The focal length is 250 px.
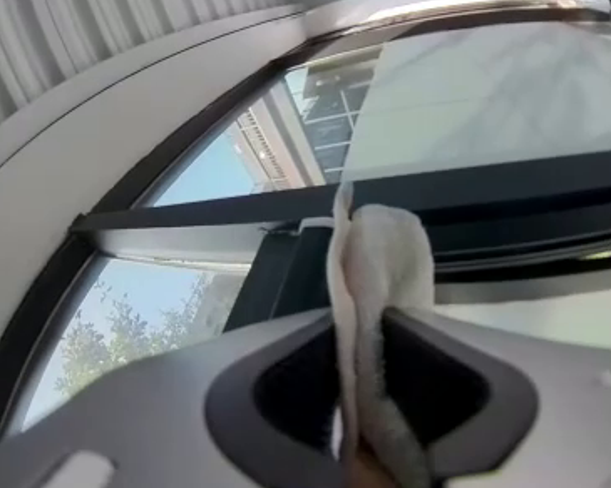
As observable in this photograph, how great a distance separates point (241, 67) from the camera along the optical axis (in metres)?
1.359

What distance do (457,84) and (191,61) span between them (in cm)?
126.7

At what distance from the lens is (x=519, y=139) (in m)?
0.339

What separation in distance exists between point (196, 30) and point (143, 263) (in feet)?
4.371

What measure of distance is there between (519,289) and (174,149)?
3.916ft

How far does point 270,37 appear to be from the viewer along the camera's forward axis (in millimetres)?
1584

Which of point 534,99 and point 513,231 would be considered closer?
point 513,231

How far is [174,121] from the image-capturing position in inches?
40.41

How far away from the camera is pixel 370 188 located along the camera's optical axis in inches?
10.46

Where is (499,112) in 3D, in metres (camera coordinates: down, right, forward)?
(-0.275, 0.427, 0.404)

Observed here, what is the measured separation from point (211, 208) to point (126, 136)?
2.635ft

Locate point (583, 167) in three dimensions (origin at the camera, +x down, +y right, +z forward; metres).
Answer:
(-0.059, 0.272, 0.152)

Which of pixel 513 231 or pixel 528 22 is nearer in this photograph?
pixel 513 231

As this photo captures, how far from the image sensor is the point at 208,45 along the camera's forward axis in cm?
113.4

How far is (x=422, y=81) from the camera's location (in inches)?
24.91

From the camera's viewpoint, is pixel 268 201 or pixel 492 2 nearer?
pixel 268 201

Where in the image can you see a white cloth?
(385, 259)

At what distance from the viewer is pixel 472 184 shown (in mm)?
209
